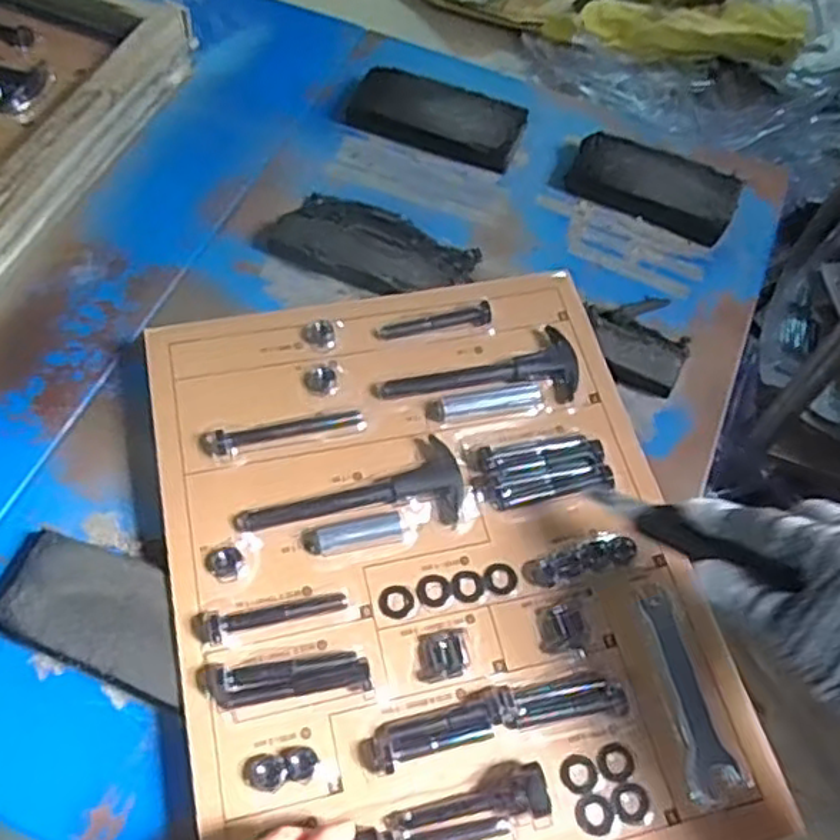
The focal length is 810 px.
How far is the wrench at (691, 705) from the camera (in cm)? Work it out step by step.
Edge pixels: (640, 600), (725, 803)
Real size across the view ≈ 12.3 cm
Apparent size = √((725 − 640)² + (803 − 600)²) = 220 px
Distance = focal length × real size / apparent size = 810 × 12.3 / 220 = 45.3 cm
